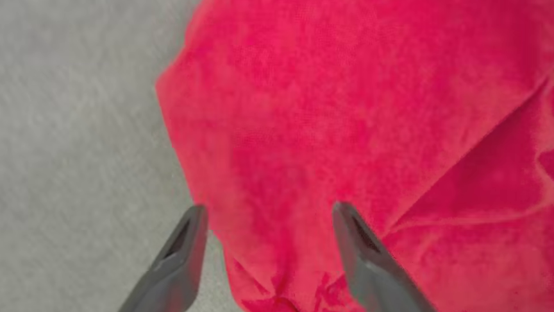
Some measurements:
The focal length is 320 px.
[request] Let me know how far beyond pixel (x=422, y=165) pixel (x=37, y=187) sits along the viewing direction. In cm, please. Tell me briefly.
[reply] by 2.5 cm
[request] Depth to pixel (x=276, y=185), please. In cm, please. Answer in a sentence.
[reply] I'd estimate 15.6 cm.
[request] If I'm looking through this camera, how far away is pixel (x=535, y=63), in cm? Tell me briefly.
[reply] Depth: 14.3 cm.
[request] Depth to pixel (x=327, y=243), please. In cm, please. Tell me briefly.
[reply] 15.6 cm, roughly.
